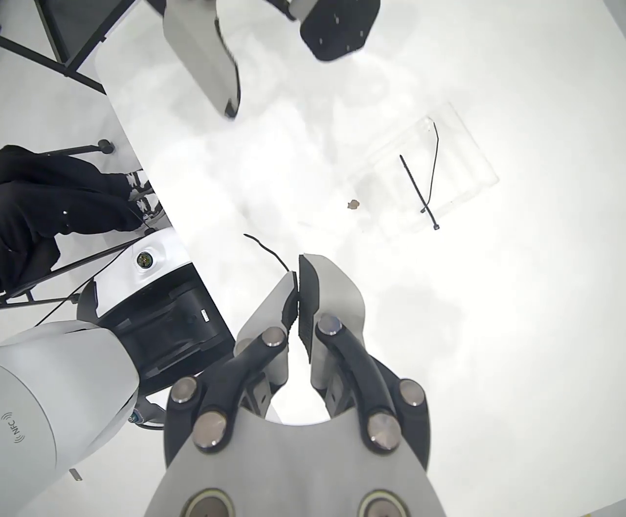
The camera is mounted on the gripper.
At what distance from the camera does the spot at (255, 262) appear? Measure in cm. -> around 32.9 centimetres
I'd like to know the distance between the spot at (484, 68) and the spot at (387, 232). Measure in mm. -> around 210 millimetres
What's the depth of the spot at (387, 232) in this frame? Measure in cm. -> around 28.6 centimetres
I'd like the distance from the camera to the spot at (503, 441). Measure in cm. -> around 28.9 centimetres
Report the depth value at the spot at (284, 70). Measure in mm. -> around 286 millimetres
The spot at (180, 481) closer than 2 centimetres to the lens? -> nope
